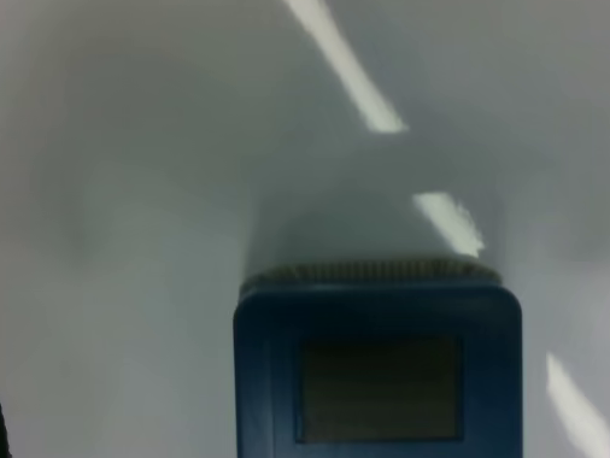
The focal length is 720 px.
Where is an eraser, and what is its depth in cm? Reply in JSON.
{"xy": [377, 410], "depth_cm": 13.2}
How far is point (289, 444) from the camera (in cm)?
13.3
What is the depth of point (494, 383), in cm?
13.1
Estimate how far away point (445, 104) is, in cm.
14.7
